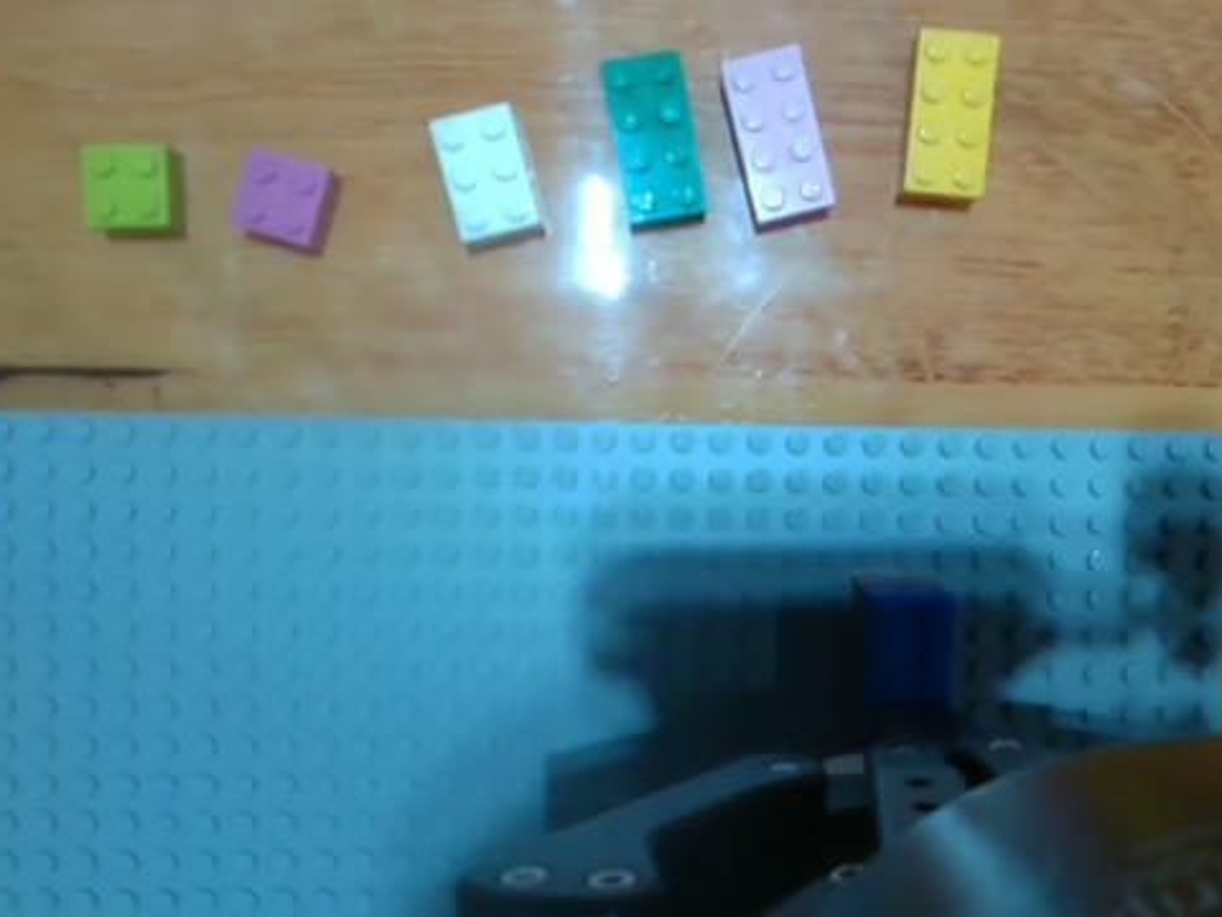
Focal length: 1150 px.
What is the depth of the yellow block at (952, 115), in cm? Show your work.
Real span: about 1.6 cm
Edge pixels: (912, 111), (991, 119)
Span in the image = sqrt((991 - 912)^2 + (119 - 111)^2) = 79 px
Distance from the camera = focal length * real span / span in the image = 1150 * 1.6 / 79 = 23.3 cm
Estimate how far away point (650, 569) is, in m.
0.237
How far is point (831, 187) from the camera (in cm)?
23.1
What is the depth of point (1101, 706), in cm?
24.2
